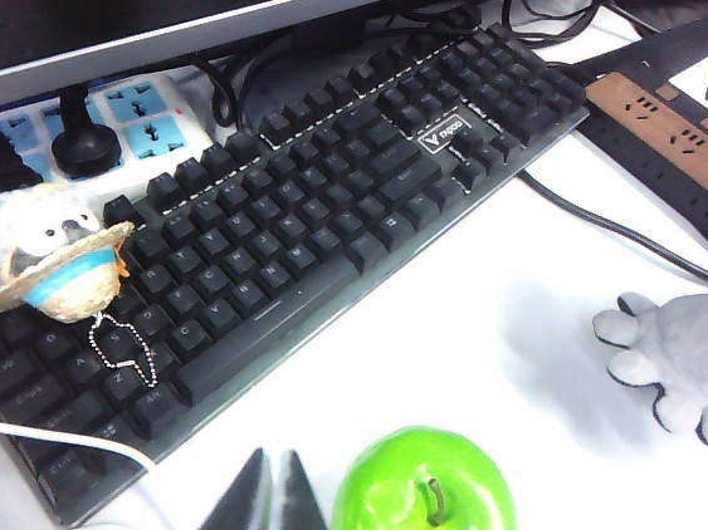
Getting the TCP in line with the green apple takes 4.5 centimeters right and 12.1 centimeters down.
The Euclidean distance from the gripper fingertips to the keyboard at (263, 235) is 24.3 centimeters.
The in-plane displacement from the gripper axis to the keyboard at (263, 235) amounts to 3.3 centimeters left and 8.5 centimeters down.
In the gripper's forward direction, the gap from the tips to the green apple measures 9.0 centimeters.
